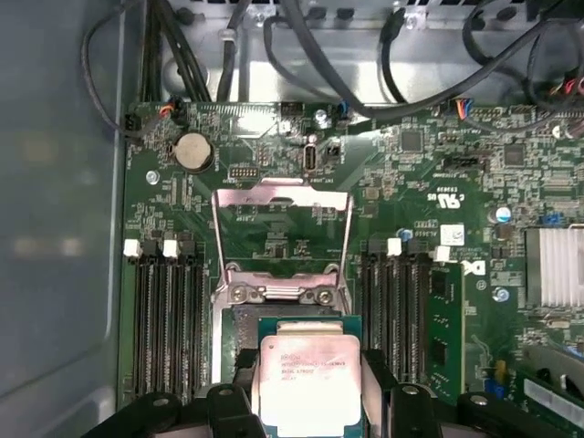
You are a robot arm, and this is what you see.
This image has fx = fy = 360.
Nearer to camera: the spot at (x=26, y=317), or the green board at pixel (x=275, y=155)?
The spot at (x=26, y=317), I think.
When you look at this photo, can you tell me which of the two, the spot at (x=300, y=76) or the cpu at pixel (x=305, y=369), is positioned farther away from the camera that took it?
Farther: the spot at (x=300, y=76)
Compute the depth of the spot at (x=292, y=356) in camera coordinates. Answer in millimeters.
Roughly 155 mm.
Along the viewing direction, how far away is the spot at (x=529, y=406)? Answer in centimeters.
That's 16.5 cm.
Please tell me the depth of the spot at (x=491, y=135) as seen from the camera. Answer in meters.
Around 0.204 m.
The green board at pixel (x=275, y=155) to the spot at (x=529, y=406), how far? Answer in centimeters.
About 17.5 cm.
